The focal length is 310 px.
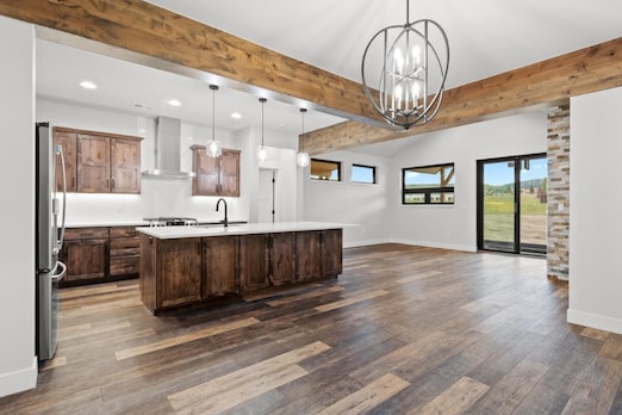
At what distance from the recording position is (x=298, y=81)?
11.6 ft

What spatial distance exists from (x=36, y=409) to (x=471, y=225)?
8451 millimetres

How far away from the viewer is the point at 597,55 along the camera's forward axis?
116 inches

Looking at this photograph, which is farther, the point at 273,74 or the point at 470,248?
the point at 470,248

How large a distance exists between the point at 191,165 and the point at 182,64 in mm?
3698

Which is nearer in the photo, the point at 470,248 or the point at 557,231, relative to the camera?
the point at 557,231

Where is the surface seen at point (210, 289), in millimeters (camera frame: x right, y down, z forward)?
(-1158, 953, 3707)

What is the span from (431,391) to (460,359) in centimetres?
56

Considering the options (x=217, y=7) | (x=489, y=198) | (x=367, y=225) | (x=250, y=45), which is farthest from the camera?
(x=367, y=225)

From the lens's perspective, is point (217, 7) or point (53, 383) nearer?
point (53, 383)

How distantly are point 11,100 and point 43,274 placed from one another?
1.27m

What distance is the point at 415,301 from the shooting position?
3875mm

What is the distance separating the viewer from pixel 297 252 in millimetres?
4536

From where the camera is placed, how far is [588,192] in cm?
307

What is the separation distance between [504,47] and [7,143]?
13.7 feet

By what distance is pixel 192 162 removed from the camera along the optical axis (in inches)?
244

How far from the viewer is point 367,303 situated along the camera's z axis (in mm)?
3800

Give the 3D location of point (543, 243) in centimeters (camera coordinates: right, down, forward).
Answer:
(534, 84, 696)

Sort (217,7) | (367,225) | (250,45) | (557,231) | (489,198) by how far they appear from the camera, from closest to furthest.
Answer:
(217,7), (250,45), (557,231), (489,198), (367,225)

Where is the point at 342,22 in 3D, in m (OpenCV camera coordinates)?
(0.29, -1.62, 2.77)

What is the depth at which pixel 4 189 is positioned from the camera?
2.13 meters

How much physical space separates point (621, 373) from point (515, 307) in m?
1.46

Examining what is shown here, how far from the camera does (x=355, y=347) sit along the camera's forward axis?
8.67ft
